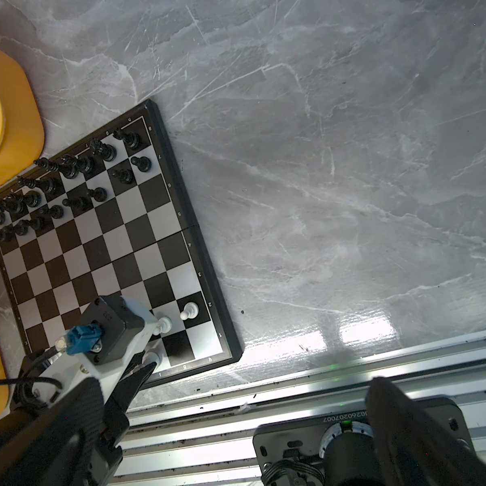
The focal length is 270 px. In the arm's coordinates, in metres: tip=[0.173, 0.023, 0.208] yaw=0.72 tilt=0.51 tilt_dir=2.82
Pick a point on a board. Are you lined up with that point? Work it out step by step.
Board: pixel (127, 247)
Where the gripper would land: (282, 280)
Offset right in the image ≈ -0.174 m
Offset up in the image ≈ 0.032 m
Image right, in the arm's axes = (cos(yaw), sin(yaw)) = (cos(0.72), sin(0.72)) = (0.752, 0.659)
Image up, in the arm's axes = (-sin(yaw), cos(yaw)) = (-0.659, 0.752)
Move = offset right · image right + offset up · image up = -0.174 · (0.752, 0.659) + 0.032 · (-0.659, 0.752) = (-0.152, -0.091) m
Target = tip + move = (0.173, 0.023) + (-0.152, -0.091) = (0.021, -0.068) m
Distance to move = √((-0.152)² + (-0.091)²) = 0.177 m
Lined up (within 0.02 m)? 0.177 ≥ 0.02, so no
